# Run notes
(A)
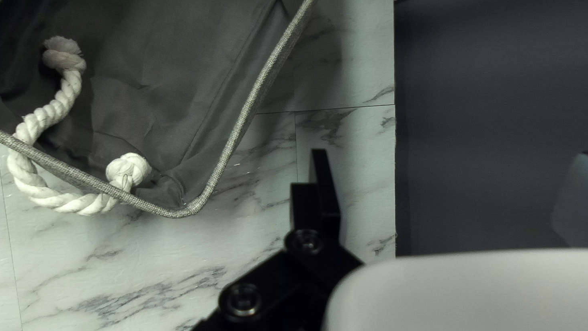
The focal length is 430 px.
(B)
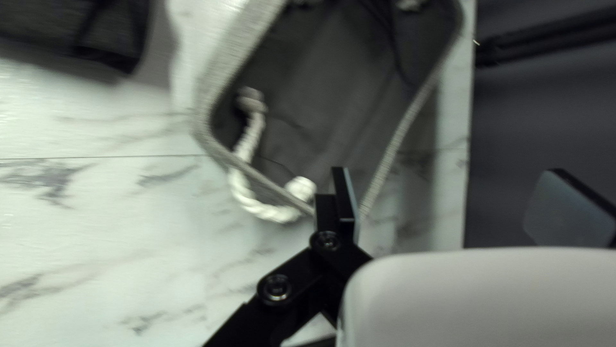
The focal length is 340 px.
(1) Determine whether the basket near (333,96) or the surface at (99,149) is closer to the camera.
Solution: the surface at (99,149)
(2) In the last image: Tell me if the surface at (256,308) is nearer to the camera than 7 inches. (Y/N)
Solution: Y
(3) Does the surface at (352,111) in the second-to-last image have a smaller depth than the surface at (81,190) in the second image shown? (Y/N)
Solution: N
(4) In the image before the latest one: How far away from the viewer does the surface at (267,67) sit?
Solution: 14.1 inches
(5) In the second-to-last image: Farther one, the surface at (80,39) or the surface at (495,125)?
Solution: the surface at (495,125)
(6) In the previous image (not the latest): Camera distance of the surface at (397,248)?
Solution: 25.0 inches
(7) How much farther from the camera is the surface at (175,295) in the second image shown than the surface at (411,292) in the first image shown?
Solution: 13.4 inches
